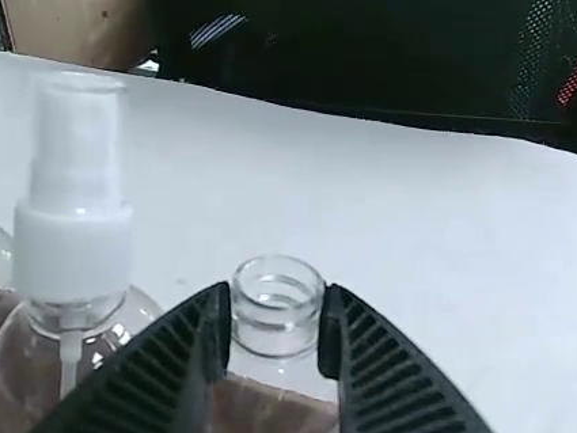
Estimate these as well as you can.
1. Camera distance of the spot at (x=450, y=147)?
[a] 0.133 metres [b] 0.238 metres [c] 0.074 metres [d] 0.428 metres
d
2. Answer this for the image: the spot at (x=497, y=211) closer to the camera than the spot at (x=421, y=49)?
[a] No [b] Yes
b
3. The spot at (x=496, y=46) nearer to the lens than the spot at (x=414, y=310)?
[a] Yes [b] No
b
4. please estimate depth for the spot at (x=459, y=174)
[a] 0.401 metres [b] 1.116 metres [c] 0.669 metres
a
5. depth from camera for the spot at (x=116, y=3)
[a] 2.688 metres [b] 0.713 metres [c] 1.384 metres
c
6. Now find how far the spot at (x=459, y=174) is from the spot at (x=414, y=310).
[a] 0.138 metres [b] 0.086 metres
a
